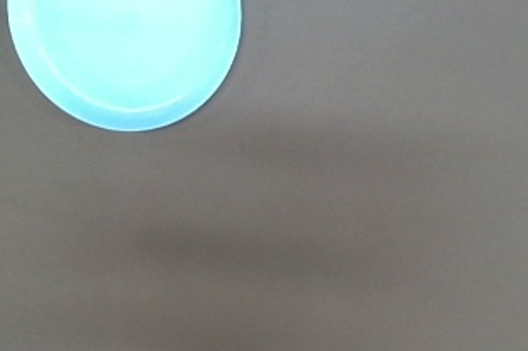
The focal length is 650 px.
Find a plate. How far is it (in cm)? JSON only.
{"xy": [123, 0], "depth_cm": 52.7}
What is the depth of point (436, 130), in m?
0.563
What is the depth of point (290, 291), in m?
0.614
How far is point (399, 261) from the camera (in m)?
0.604
